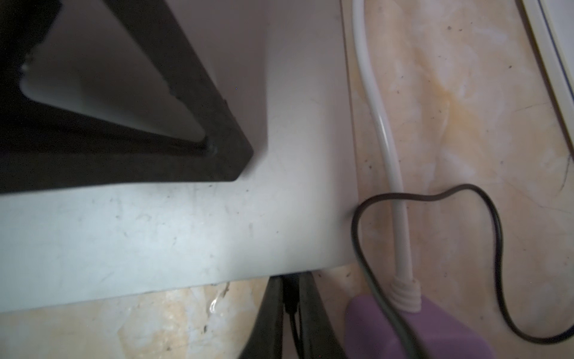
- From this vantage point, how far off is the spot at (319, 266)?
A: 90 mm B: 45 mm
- A: 90 mm
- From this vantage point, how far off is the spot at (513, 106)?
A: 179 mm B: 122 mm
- B: 122 mm
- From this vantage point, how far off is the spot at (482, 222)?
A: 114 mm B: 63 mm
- A: 114 mm
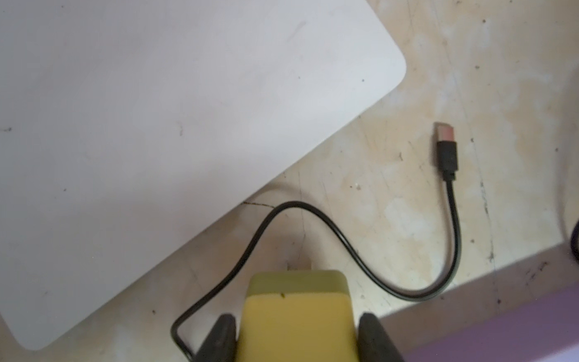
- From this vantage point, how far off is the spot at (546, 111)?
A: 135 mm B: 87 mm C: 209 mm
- A: 135 mm
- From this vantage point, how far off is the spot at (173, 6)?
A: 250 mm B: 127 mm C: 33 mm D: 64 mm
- B: 127 mm
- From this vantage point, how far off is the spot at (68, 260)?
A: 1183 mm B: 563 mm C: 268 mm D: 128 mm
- D: 128 mm
